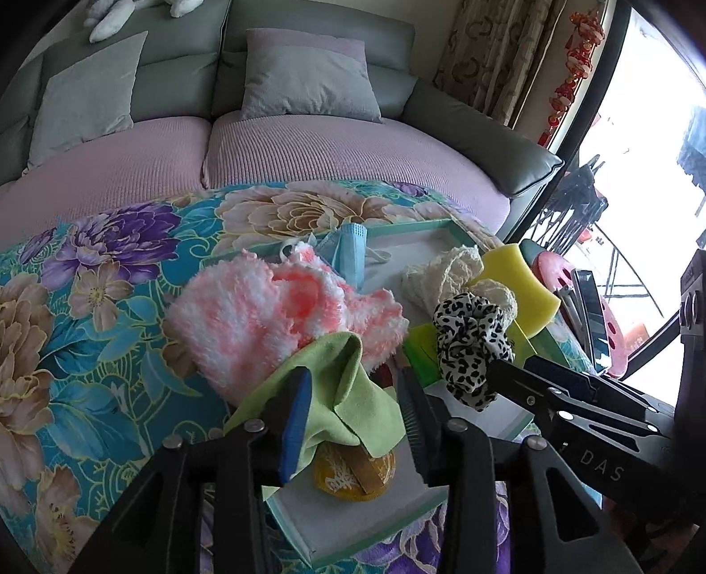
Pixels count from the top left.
Give a pixel on a green cloth, and its distance along the optical axis in centimetres.
Answer: (353, 390), 14.1 cm
